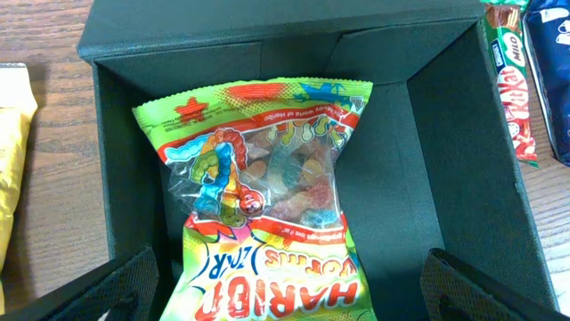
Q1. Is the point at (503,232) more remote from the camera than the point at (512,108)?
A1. No.

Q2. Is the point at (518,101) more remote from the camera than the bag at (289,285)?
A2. Yes.

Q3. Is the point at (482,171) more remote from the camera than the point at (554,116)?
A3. No.

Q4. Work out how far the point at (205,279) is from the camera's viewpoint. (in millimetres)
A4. 155 millimetres.

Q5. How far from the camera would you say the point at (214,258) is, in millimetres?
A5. 160 millimetres.

